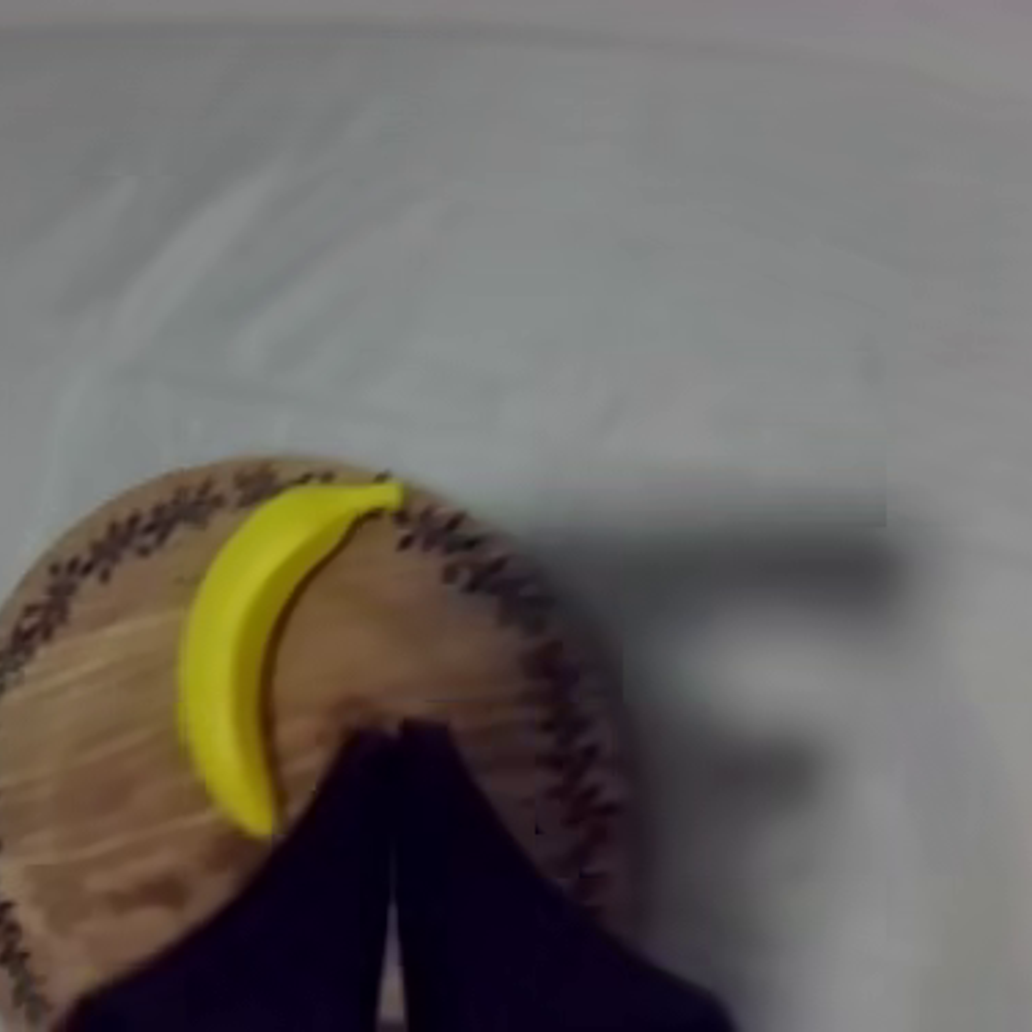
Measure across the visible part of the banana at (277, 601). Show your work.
True span ≈ 12.4 cm
Edges: (206, 784), (323, 485)
Apparent span = √((323 - 206)² + (784 - 485)²) = 321 px
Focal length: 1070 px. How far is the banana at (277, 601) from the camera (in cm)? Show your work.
Depth = focal length · true span / apparent span = 1070 · 12.4 / 321 = 41.3 cm
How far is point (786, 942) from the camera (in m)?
0.35
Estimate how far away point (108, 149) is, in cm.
52.6
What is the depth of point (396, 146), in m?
0.48
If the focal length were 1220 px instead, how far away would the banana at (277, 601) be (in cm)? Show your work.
Depth = focal length · true span / apparent span = 1220 · 12.4 / 321 = 47.1 cm
